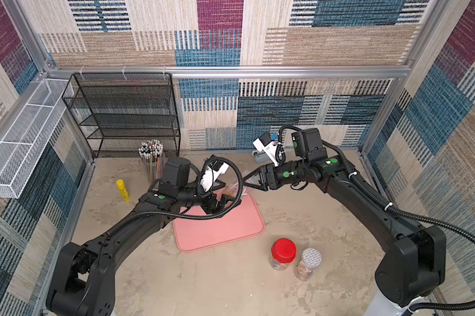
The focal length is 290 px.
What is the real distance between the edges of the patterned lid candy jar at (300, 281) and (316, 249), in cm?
13.7
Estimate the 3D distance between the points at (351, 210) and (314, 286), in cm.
39.4
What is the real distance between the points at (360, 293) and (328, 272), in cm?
10.4
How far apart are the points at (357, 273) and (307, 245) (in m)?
0.168
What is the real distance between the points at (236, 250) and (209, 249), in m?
0.089
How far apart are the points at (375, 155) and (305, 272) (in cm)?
65.8
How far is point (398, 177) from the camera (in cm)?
105.9
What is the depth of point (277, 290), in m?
0.870
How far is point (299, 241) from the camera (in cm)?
96.8
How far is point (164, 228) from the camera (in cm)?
64.6
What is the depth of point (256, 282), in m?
0.879
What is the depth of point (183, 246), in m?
0.955
